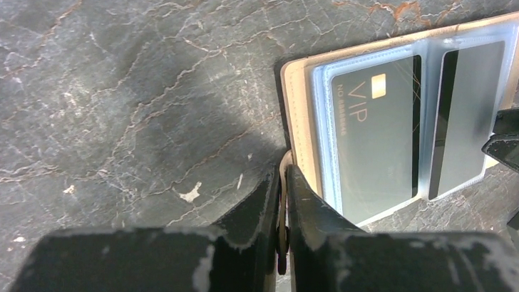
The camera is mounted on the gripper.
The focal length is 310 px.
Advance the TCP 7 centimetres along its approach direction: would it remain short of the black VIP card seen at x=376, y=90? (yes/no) No.
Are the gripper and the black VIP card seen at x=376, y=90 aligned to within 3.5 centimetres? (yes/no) No.
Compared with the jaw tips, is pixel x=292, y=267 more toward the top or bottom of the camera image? Bottom.
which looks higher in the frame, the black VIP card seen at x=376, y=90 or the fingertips The black VIP card seen at x=376, y=90.
